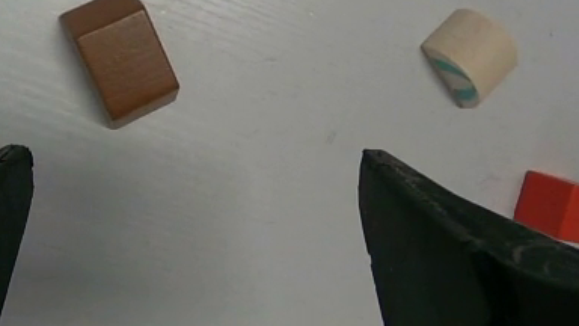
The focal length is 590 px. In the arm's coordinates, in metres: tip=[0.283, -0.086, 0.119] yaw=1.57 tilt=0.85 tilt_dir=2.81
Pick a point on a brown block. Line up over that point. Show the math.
Brown block: pixel (112, 32)
Where the gripper would land: (125, 118)
Gap right in the image ~ -0.005 m
Gap up in the image ~ 0.032 m
Image right, in the arm's axes = (cos(yaw), sin(yaw)) = (cos(1.57), sin(1.57)) = (0.001, 1.000)
Image up, in the arm's axes = (-sin(yaw), cos(yaw)) = (-1.000, 0.001)
Move = gap right * image right + gap up * image up = -0.005 * (0.001, 1.000) + 0.032 * (-1.000, 0.001) = (-0.032, -0.005) m
New position = tip + move = (0.283, -0.086) + (-0.032, -0.005) = (0.251, -0.091) m
Length of the move = sqrt((-0.032)**2 + (-0.005)**2) = 0.032 m
Lined up already (within 0.02 m)? 0.032 >= 0.02, so no
